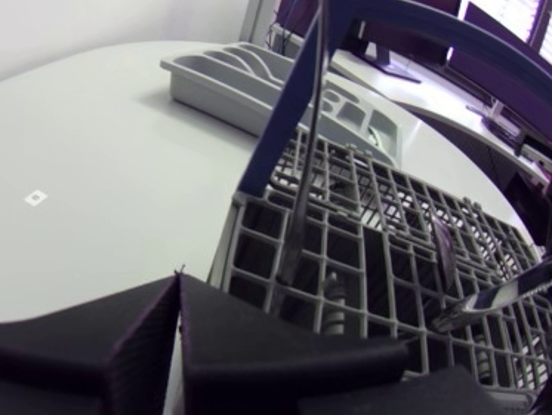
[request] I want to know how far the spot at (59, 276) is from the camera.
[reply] 7.7 inches
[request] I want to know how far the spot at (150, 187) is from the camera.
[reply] 11.7 inches
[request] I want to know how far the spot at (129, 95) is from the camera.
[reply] 16.8 inches
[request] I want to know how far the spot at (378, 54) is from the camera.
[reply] 53.9 inches
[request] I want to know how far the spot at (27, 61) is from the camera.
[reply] 16.1 inches
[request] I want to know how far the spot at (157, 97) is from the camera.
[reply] 17.6 inches
